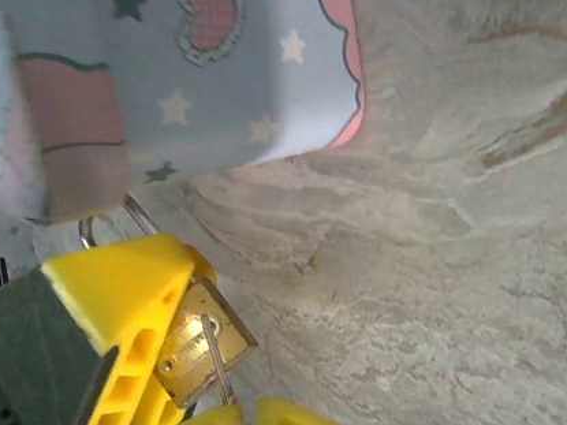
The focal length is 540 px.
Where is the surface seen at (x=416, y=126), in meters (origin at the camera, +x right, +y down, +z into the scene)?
(0.028, -0.018, 0.115)

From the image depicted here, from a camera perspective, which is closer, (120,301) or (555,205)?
(555,205)

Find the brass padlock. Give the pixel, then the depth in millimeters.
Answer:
(200, 342), 152 millimeters

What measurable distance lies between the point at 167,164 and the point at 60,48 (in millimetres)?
26

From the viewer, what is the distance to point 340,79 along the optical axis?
0.118m

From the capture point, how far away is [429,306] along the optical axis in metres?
0.124

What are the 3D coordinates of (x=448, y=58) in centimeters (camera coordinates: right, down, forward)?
(3.1, -2.9, 10.5)

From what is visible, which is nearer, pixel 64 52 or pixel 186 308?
pixel 64 52

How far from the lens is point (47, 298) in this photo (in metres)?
0.142

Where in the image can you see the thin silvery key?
(217,369)

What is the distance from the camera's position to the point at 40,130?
0.266 feet

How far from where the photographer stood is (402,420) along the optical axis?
0.141 m

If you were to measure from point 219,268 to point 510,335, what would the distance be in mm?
125

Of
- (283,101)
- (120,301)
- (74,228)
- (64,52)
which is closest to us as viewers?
(64,52)

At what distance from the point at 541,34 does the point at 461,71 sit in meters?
0.016

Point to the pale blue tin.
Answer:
(186, 38)

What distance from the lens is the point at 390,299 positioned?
13.4 cm

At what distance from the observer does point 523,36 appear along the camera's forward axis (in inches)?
3.63

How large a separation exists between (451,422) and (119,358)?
0.276 ft

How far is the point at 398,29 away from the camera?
11.3 centimetres
